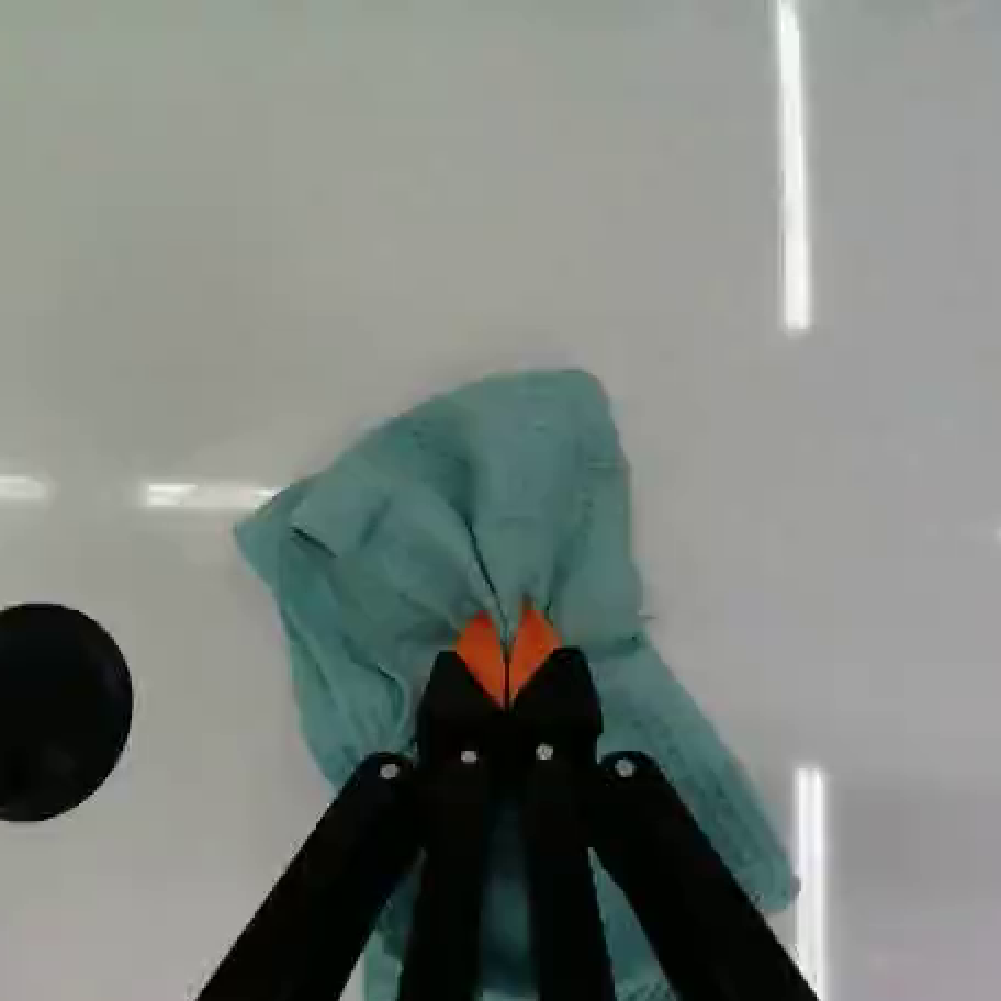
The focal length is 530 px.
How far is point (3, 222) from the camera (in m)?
0.246
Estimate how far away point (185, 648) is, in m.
0.220
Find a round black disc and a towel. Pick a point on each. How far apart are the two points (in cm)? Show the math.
Round black disc: pixel (34, 712), depth ≈ 21.6 cm
Towel: pixel (527, 468), depth ≈ 20.8 cm
Difference in the image plane ≈ 22.9 cm
Depth difference = 21.6 - 20.8 = 0.8 cm
Total distance = √(difference in the image plane² + depth difference²) = √(22.9² + 0.8²) = 22.9 cm
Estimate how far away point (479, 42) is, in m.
0.254
